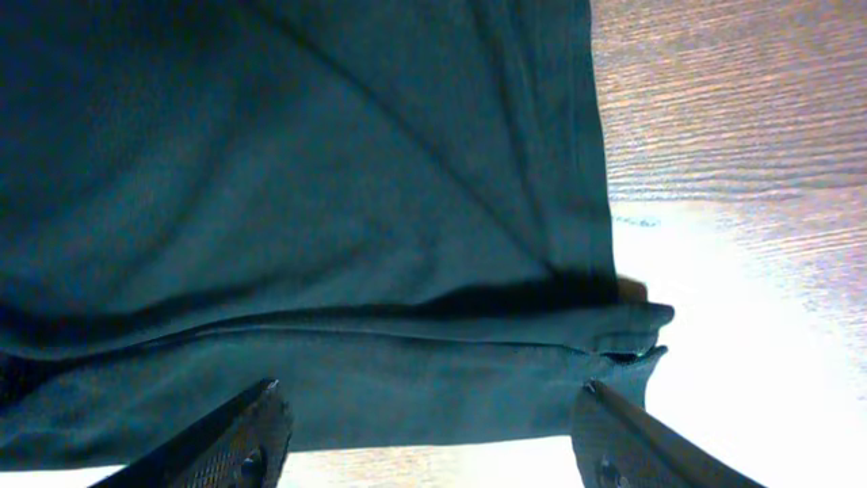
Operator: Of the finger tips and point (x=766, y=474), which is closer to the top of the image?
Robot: The finger tips.
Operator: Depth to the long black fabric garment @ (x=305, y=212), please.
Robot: 23.9 cm.
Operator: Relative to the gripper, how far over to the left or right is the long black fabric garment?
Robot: Left: 6.8 cm.
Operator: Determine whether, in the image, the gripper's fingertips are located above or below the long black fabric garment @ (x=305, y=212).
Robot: Below.
